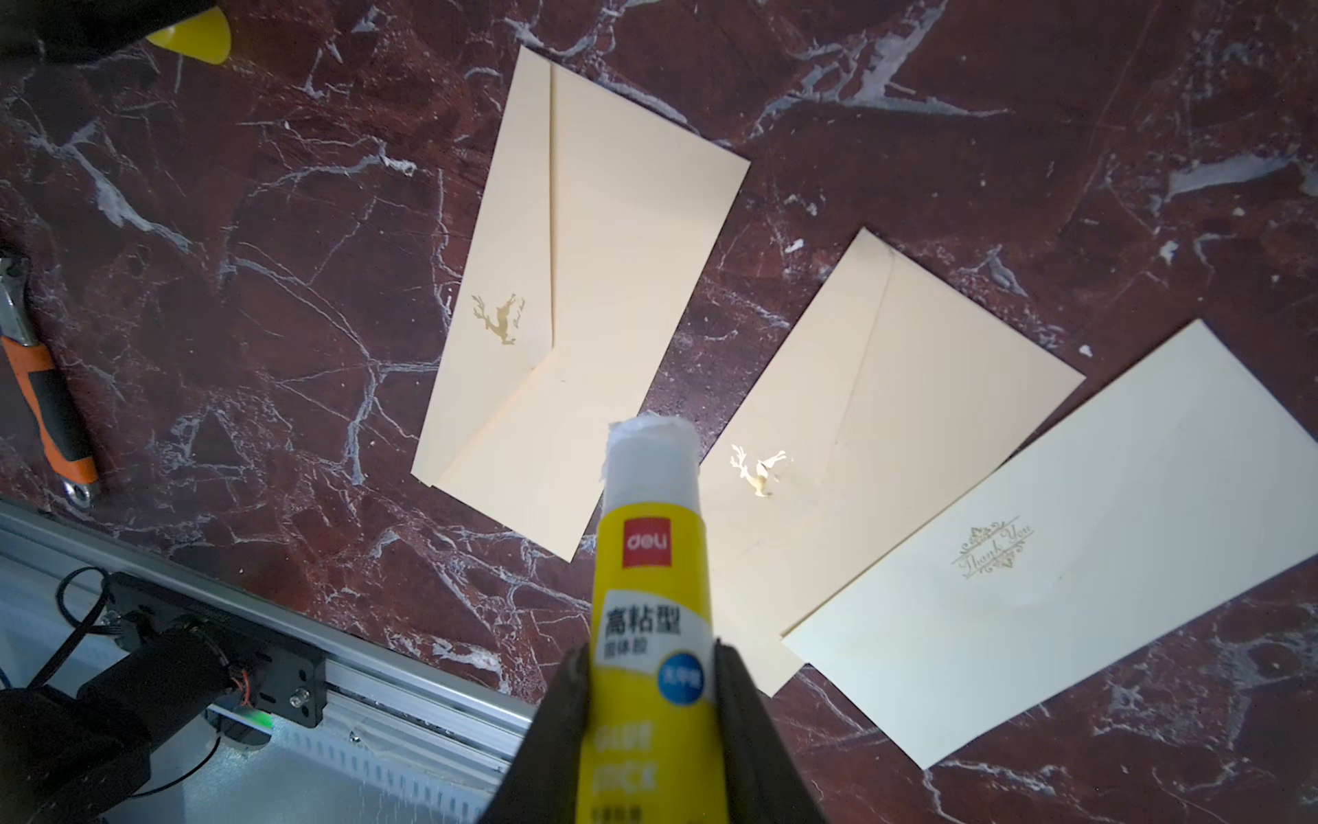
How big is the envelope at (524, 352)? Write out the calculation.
Actual size ≈ 22.0 cm
Endpoints: (458, 499), (636, 105)
Size in pixels = √((636 − 458)² + (499 − 105)²) = 432 px
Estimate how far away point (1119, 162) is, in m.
0.17
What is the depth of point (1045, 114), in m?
0.17
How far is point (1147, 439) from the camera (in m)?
0.19
